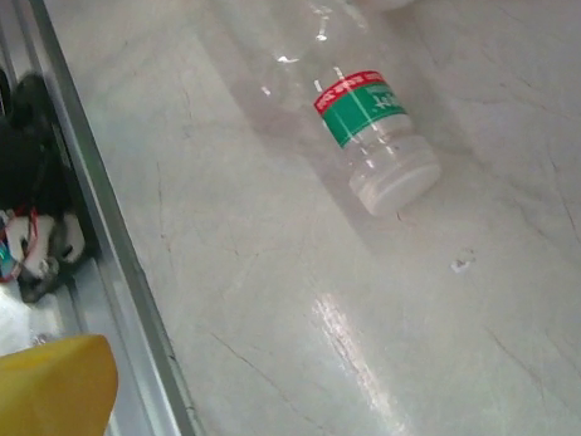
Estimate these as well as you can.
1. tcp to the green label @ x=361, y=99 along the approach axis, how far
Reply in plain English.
The forward distance from the fingertips along the gripper's axis to the green label @ x=361, y=99 is 14.5 centimetres.
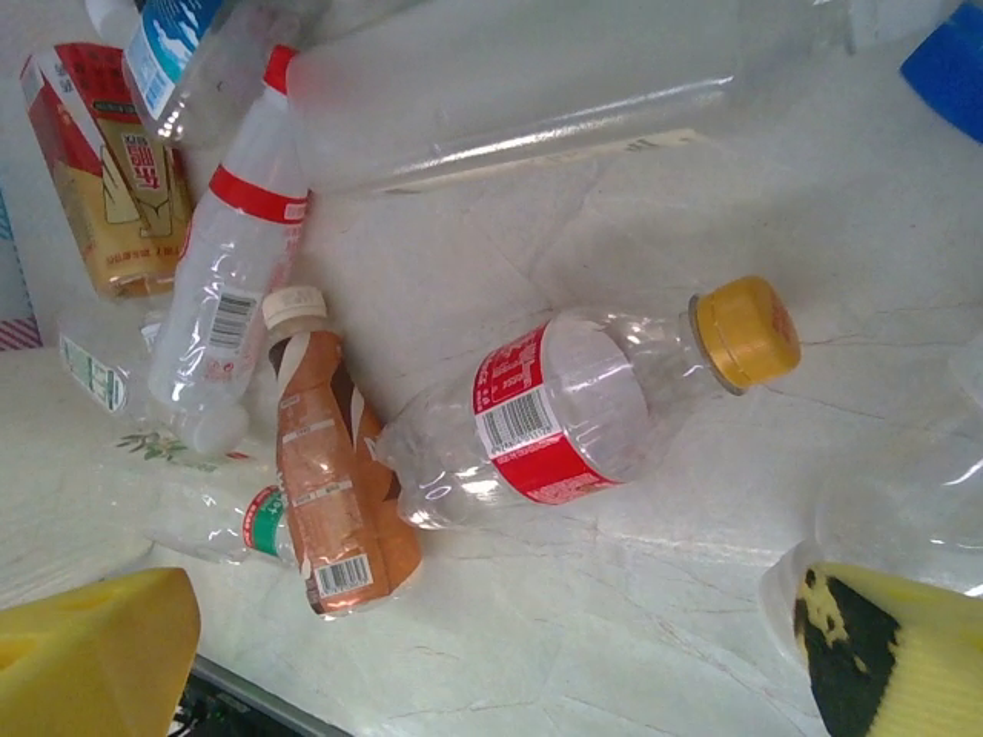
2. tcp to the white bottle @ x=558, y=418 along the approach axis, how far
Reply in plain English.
The forward distance from the fingertips along the gripper's axis to the white bottle @ x=558, y=418 is 9.1 centimetres.
